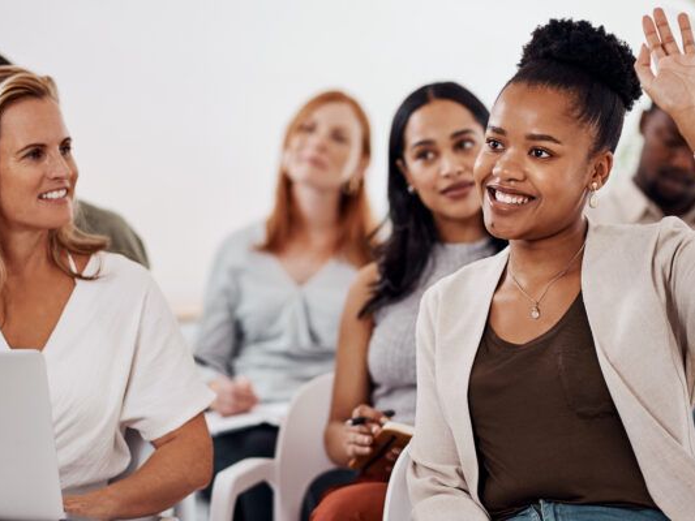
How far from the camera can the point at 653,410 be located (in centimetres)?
182

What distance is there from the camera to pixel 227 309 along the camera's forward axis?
388 centimetres

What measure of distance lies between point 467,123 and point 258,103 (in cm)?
216

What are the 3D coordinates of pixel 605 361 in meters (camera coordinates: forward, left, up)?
(1.84, -0.41, -0.16)

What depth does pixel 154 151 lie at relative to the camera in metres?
4.68

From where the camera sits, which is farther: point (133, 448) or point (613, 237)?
point (133, 448)

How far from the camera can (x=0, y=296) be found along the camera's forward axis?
7.62ft

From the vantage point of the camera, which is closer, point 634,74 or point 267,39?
point 634,74

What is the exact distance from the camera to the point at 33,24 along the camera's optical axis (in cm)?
436

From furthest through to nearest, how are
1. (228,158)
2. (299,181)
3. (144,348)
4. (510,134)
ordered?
(228,158)
(299,181)
(144,348)
(510,134)

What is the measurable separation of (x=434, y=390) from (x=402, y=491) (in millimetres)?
210

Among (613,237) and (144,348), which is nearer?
(613,237)

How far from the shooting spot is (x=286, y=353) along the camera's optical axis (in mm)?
3777

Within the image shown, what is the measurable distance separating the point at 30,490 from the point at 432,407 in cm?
68

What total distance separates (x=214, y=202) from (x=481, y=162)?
298cm

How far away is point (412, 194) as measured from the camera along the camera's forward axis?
2.95m

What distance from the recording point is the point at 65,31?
174 inches

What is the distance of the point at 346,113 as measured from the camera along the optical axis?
4.13 meters

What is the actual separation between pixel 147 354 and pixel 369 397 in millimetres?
722

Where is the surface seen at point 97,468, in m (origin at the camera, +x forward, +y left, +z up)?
(2.27, 0.48, -0.40)

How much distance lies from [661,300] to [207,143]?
319 cm

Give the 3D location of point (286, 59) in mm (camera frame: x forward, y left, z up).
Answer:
(4924, 258, 852)

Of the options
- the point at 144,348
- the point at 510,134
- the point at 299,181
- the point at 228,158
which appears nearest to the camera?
the point at 510,134
